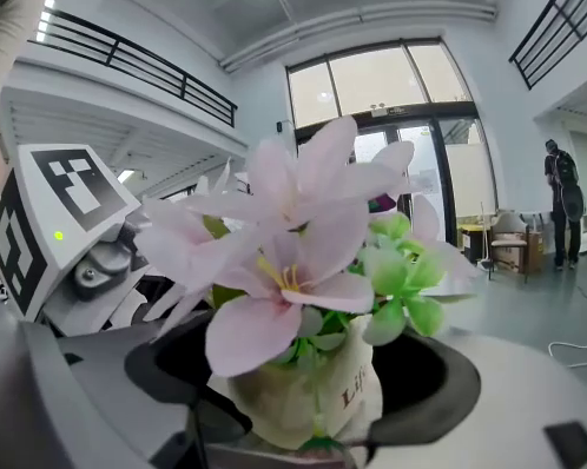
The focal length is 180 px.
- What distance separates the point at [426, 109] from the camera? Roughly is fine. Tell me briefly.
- The camera sees the point at [426, 109] at a depth of 7 feet.
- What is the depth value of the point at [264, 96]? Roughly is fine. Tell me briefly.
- The point at [264, 96] lies at roughly 10 feet from the camera.
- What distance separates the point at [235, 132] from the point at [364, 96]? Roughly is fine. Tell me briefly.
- A string stretched from the point at [235, 132] to the point at [364, 96] would measure 8 feet.
